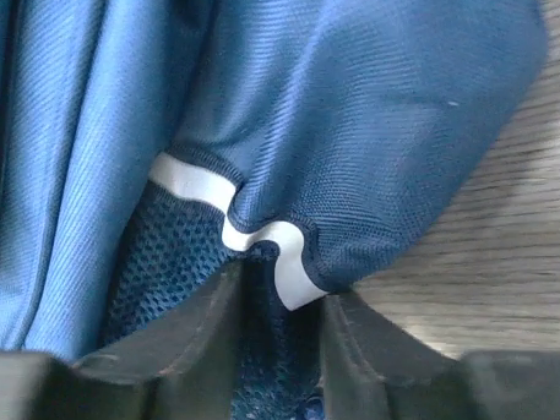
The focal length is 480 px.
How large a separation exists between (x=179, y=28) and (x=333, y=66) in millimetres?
37

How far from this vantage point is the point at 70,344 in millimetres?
126

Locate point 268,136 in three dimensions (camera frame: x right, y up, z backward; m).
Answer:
(-0.003, 0.017, -0.113)

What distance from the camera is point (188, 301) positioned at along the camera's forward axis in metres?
0.113

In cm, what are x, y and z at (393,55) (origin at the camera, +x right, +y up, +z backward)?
(2.5, 3.3, -10.4)

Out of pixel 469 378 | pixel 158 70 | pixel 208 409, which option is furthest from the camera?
pixel 158 70

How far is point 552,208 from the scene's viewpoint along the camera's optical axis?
0.118m

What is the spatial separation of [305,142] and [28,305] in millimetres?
86

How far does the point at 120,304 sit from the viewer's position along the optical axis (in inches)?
5.15

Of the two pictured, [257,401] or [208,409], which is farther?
[257,401]

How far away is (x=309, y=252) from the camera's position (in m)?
0.121

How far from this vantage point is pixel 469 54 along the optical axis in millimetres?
104

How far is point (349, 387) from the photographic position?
0.066 m

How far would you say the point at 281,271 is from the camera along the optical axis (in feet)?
0.406

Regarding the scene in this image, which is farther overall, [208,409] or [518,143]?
[518,143]

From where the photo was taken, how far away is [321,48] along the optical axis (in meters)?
0.105

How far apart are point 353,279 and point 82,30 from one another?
8.7cm

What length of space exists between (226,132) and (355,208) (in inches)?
1.43

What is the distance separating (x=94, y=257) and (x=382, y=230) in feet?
0.232

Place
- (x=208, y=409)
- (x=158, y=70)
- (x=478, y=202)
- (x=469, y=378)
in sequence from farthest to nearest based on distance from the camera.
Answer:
(x=478, y=202) > (x=158, y=70) > (x=208, y=409) > (x=469, y=378)

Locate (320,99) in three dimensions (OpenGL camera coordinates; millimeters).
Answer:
(9, 25, -110)

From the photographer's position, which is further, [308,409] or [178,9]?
[308,409]
